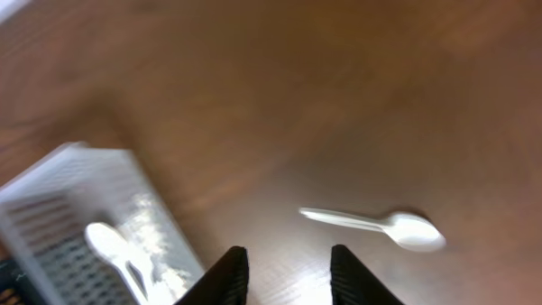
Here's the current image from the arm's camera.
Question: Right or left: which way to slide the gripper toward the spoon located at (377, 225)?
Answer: right

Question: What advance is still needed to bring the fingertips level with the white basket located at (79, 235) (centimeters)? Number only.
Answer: 22.8

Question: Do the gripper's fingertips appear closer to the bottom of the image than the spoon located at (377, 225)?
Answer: yes

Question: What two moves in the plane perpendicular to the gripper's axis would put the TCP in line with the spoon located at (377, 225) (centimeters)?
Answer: right by 11.7, down by 15.6

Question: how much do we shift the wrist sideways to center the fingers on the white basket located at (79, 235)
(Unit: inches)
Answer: left by 10.5

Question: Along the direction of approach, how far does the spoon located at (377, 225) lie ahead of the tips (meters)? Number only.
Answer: 0.232

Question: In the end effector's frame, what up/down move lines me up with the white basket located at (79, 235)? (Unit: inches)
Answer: down by 6.8

